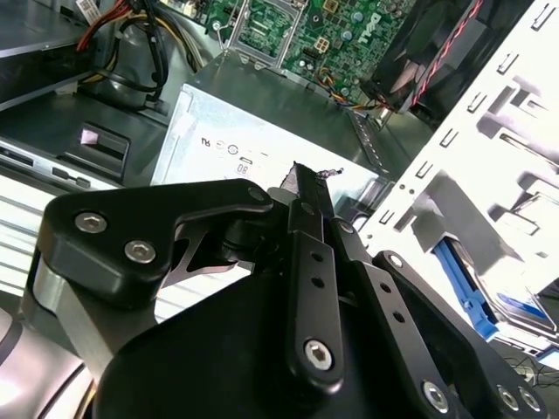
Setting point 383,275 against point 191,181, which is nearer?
point 383,275

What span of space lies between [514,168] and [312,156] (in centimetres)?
28.8

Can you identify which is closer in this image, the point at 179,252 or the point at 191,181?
the point at 179,252

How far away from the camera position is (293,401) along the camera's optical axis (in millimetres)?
61

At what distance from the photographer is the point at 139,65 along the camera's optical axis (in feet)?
1.09

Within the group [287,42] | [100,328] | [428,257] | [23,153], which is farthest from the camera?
[428,257]

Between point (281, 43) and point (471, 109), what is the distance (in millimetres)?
183

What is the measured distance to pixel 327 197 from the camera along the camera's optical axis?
14.4 cm

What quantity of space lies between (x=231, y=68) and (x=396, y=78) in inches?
4.81

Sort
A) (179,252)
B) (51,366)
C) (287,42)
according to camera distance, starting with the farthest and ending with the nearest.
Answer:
(51,366), (287,42), (179,252)

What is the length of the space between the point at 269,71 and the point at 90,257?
286 mm

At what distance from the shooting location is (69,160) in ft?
0.72

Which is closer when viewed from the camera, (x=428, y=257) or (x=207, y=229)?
(x=207, y=229)

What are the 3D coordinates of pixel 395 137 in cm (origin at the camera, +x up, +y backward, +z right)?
(5.5, -26.9, 9.1)

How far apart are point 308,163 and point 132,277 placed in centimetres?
16.4

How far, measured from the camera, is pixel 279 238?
11.2 centimetres

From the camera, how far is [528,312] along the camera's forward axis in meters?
0.33

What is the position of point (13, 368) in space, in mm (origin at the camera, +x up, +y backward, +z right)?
(-174, -369, -285)

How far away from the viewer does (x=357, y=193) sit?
22.8 cm

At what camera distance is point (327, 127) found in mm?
258

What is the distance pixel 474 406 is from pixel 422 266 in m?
0.41

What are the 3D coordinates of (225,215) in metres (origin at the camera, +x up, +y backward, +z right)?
(-0.002, -0.101, -0.015)

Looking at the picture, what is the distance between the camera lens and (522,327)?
0.30m
